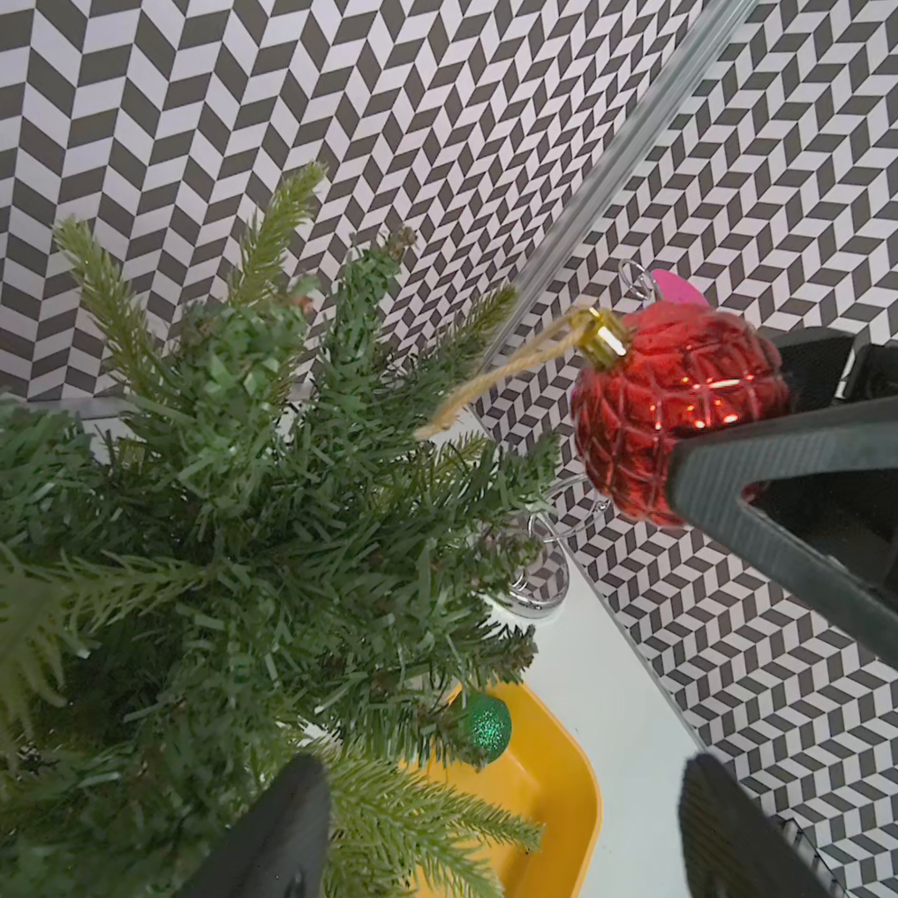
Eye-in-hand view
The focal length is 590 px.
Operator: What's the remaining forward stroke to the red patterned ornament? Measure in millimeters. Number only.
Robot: 66
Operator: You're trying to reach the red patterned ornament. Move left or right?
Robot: right
